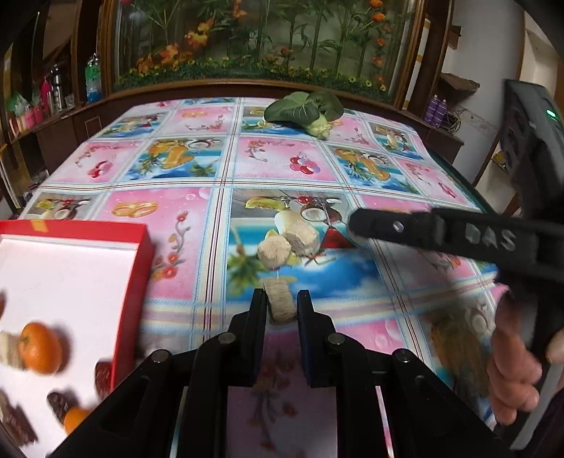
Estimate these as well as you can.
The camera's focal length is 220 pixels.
From where this photo was taken, how far away is the spot at pixel (157, 144)?
=> roughly 28.2cm
Measure the spot at pixel (383, 254) to the spot at pixel (244, 256), straight line.
=> roughly 11.9cm
Need the closer of the spot at pixel (246, 208) and the spot at pixel (214, 353) to the camera.
=> the spot at pixel (214, 353)
The spot at pixel (383, 254) — depth?
=> roughly 18.2cm
Which would the camera see as farther away: the spot at pixel (240, 193) or the spot at pixel (244, 256)?
=> the spot at pixel (240, 193)
Measure how far the spot at pixel (157, 144) and the spot at pixel (246, 208) are from each other.
=> roughly 20.9cm
